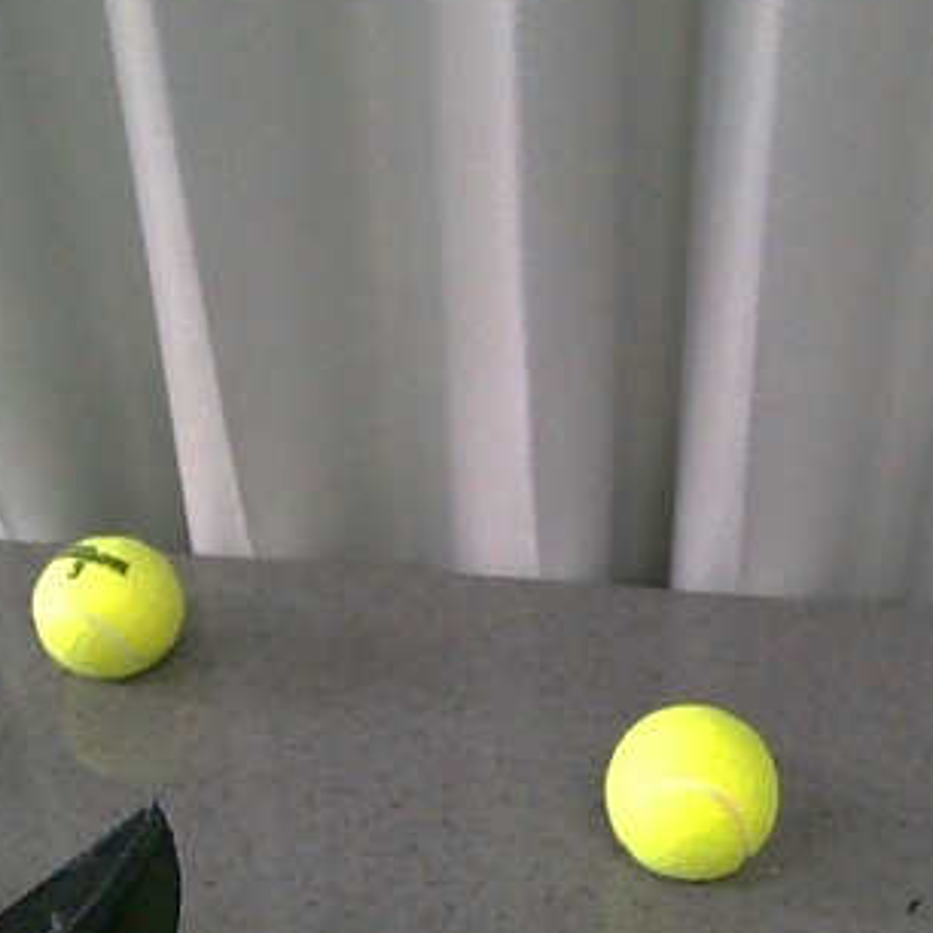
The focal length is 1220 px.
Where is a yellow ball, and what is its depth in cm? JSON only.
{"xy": [690, 779], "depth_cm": 44.8}
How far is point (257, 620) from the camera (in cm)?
64.9
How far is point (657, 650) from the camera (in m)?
0.627
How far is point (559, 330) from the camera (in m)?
0.607
